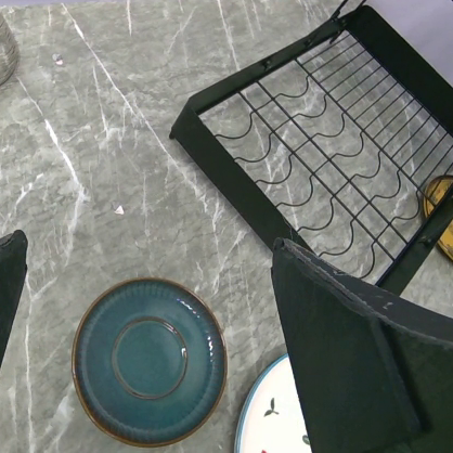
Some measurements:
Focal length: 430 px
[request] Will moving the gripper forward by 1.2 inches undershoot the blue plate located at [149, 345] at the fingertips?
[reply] yes
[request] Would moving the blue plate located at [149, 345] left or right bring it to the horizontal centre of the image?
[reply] right
